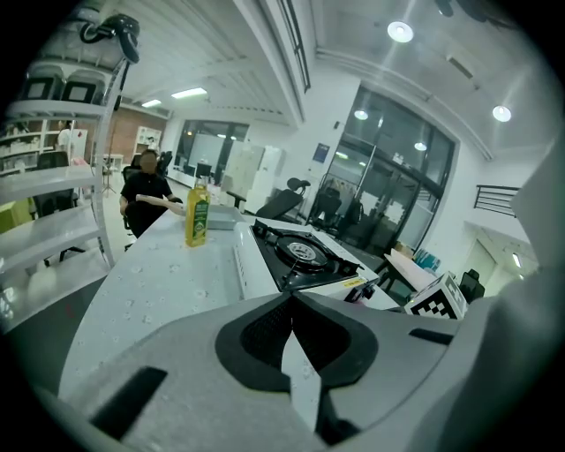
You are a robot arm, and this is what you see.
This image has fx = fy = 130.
Seen from the camera, the surface at (292,257) lies at a depth of 26cm.
From the lens, the surface at (355,110) is about 268cm away.
Of the two, the surface at (392,172) and the surface at (181,146), the farther is the surface at (181,146).
Looking at the surface at (169,279) and the surface at (222,122), the camera sits closer to the surface at (169,279).
The photo places the surface at (177,190) at a depth of 332cm.
Measured point to point, the surface at (181,146) and the surface at (177,190) are 230cm apart.
The surface at (222,122) lies at a distance from the surface at (169,279) of about 528cm.
Measured point to point, the surface at (355,110) and the surface at (292,257) are 438cm apart.
